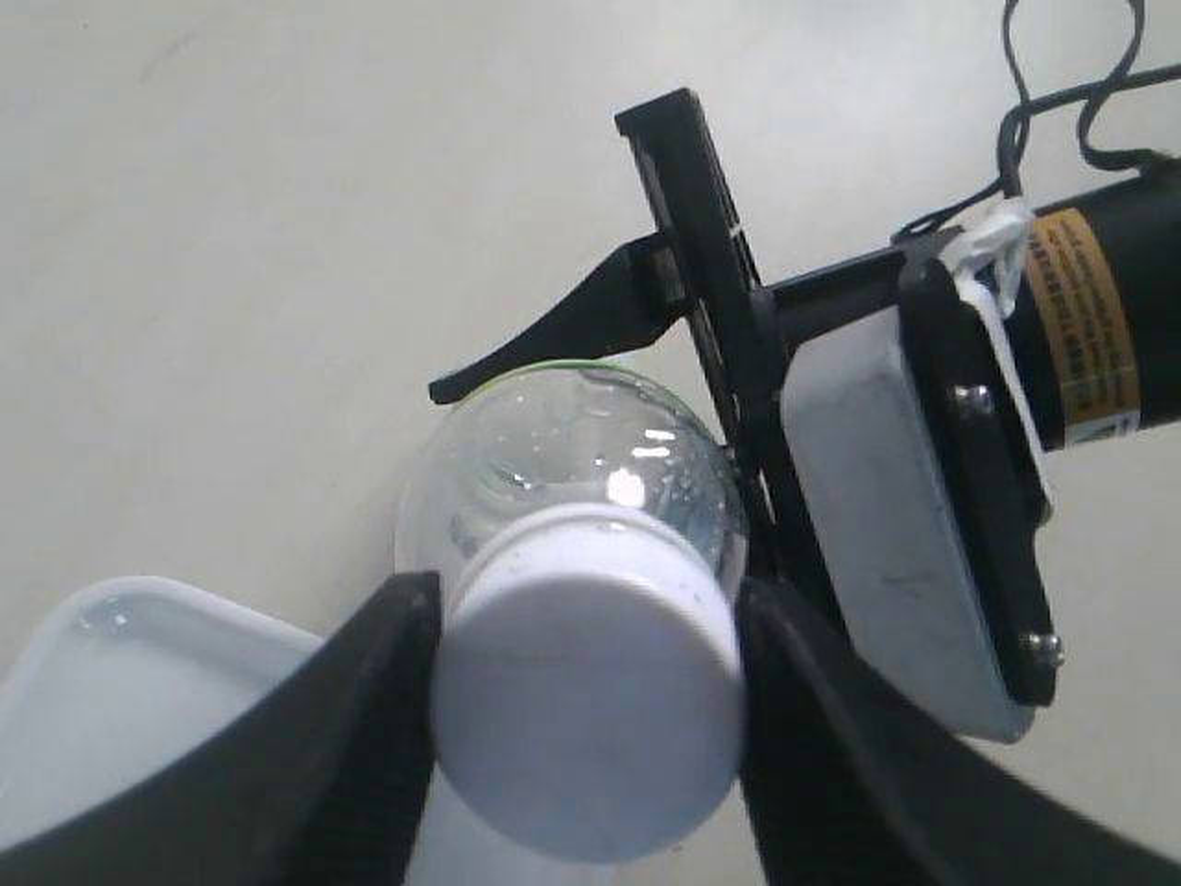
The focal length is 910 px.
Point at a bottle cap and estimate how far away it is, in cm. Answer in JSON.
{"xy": [617, 752], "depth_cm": 7.9}
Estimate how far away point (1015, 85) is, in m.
0.473
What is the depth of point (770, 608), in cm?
10.7
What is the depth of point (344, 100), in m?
0.376
